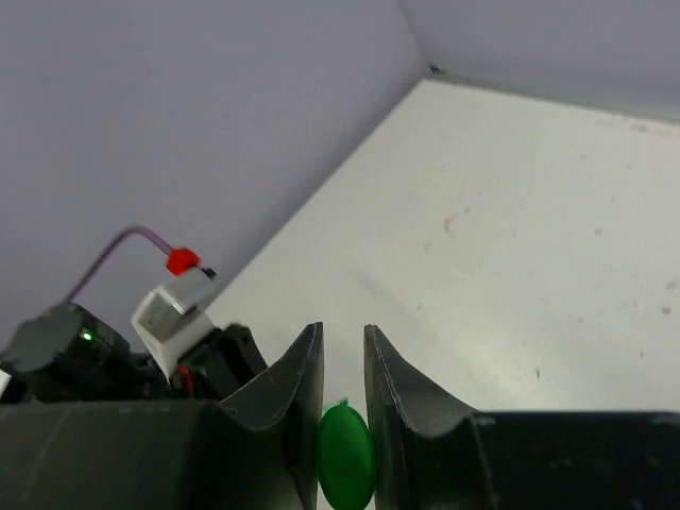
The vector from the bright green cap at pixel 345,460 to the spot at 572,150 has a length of 0.549 meters.
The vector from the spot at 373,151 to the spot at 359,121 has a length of 0.097 meters.
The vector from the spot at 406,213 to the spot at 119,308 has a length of 0.531 meters.
